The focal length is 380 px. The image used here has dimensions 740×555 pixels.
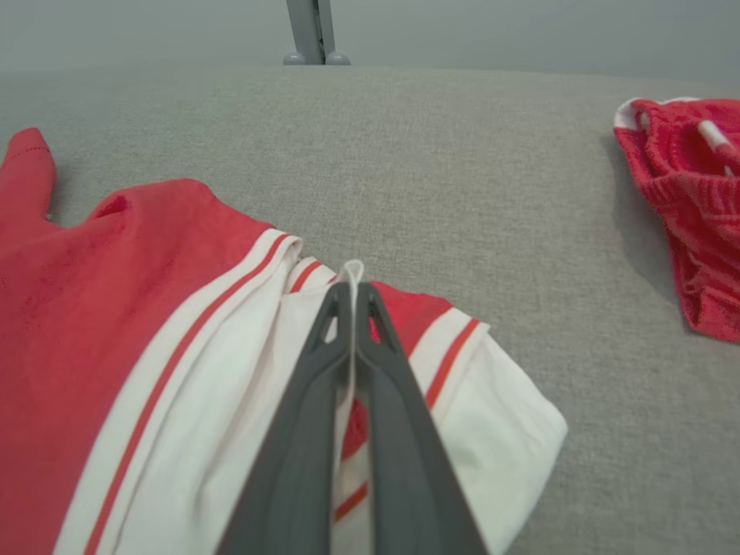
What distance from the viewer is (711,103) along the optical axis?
0.21 meters

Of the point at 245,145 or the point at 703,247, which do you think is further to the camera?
the point at 245,145

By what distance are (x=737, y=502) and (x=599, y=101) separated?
9.96 inches

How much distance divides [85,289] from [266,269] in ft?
0.22

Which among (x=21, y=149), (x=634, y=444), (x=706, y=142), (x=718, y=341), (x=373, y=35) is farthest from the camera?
(x=373, y=35)

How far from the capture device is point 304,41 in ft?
1.95

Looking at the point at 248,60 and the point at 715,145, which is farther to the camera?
the point at 248,60

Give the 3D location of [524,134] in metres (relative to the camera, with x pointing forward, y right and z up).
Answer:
(0.244, 0.099, 0.091)

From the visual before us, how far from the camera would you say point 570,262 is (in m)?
0.18

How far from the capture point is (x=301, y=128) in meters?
0.26

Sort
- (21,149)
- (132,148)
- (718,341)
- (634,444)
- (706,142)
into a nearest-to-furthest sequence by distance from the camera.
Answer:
(634,444) → (718,341) → (706,142) → (21,149) → (132,148)

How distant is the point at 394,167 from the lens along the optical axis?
22.7 cm

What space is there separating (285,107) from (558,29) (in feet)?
1.48

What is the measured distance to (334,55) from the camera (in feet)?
1.98

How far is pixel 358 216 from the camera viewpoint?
8.04 inches

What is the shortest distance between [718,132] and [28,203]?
358 mm

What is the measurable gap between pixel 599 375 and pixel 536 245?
2.59 inches

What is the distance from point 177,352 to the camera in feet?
0.40

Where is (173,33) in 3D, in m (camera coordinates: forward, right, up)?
(0.611, -0.328, 0.408)

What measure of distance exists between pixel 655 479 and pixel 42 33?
101.0 cm

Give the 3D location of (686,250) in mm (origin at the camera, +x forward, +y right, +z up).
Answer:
(168, 139, 12)

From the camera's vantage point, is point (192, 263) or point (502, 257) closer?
point (192, 263)

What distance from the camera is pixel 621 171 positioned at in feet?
0.72
